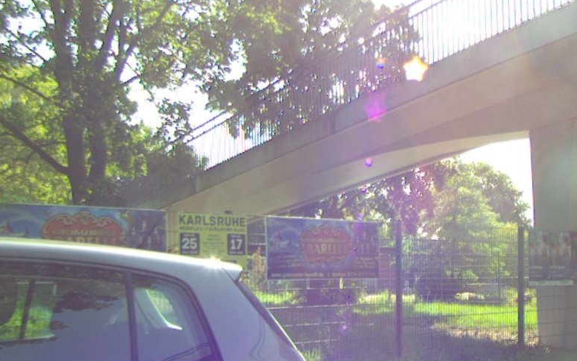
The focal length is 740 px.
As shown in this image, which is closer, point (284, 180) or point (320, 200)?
point (284, 180)

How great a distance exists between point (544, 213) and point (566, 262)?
1.45 metres

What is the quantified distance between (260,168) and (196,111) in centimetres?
300

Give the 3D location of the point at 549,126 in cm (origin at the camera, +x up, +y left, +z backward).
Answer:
(92, -460, -1276)

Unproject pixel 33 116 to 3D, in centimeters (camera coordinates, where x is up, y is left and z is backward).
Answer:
(143, 612, -1866)

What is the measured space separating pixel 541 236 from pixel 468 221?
31.5m

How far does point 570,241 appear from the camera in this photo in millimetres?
11449

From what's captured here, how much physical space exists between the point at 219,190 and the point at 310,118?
16.1ft

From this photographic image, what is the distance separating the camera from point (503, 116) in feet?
44.3

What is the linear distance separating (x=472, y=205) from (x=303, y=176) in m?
27.5

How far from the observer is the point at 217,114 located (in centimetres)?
1921

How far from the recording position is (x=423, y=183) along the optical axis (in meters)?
22.0

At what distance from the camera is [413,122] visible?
576 inches

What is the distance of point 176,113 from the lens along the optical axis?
14593 millimetres

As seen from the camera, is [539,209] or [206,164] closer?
[539,209]

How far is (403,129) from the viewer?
49.3 feet

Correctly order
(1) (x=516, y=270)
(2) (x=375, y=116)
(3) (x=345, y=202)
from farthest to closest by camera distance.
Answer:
(3) (x=345, y=202) → (2) (x=375, y=116) → (1) (x=516, y=270)

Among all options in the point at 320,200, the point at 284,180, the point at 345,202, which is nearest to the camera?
the point at 284,180

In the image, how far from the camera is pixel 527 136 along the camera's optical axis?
1404 cm

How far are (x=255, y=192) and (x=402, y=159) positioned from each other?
15.2 ft

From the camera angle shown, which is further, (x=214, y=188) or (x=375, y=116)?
(x=214, y=188)

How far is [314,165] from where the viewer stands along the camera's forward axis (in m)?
17.5

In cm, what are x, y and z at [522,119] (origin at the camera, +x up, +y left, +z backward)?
(105, -423, -1318)
